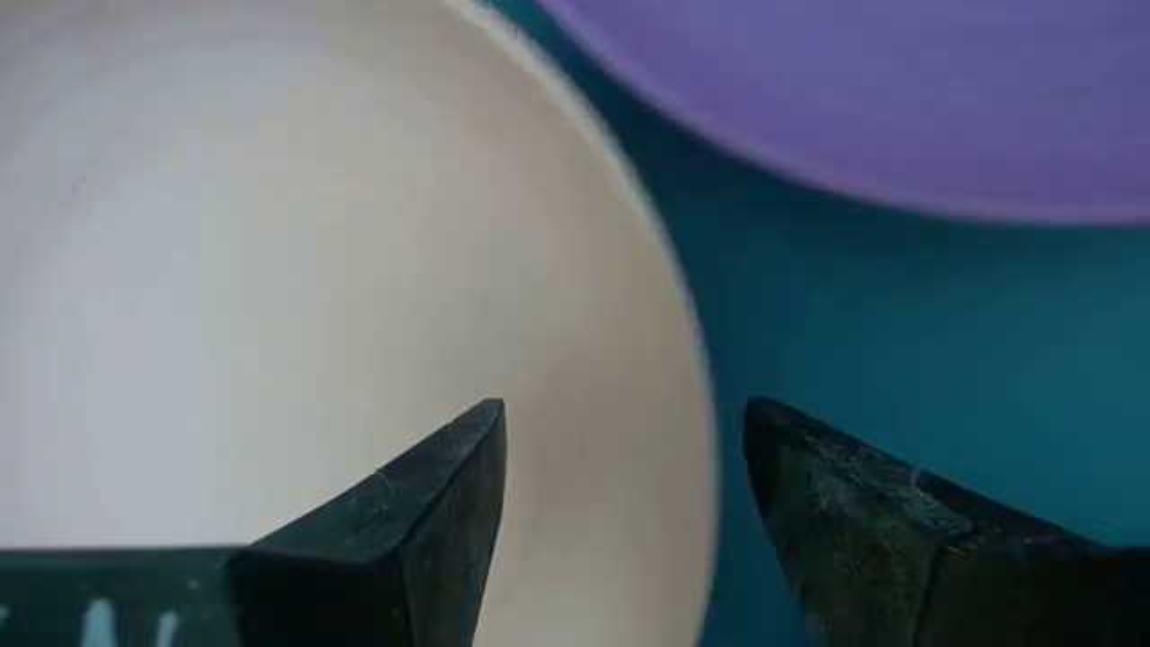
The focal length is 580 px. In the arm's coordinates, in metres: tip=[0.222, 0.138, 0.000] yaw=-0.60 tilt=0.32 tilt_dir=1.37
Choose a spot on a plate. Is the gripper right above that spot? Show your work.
Plate: at (692, 448)
Where the gripper would land: (634, 422)
Offset right in the picture ≈ 0.011 m
Offset up in the picture ≈ -0.005 m
Picture right, in the arm's axes = (cos(yaw), sin(yaw)) = (cos(-0.60), sin(-0.60)) = (0.825, -0.565)
Picture up, in the arm's axes = (-sin(yaw), cos(yaw)) = (0.565, 0.825)
Move = offset right × picture right + offset up × picture up = 0.011 × (0.825, -0.565) + (-0.005) × (0.565, 0.825) = (0.006, -0.010) m
Goal = tip + move = (0.222, 0.138) + (0.006, -0.010) = (0.228, 0.128) m
Distance to move = √(0.006² + (-0.010)²) = 0.012 m
Lined up (within 0.02 m)? 0.012 < 0.02, so yes
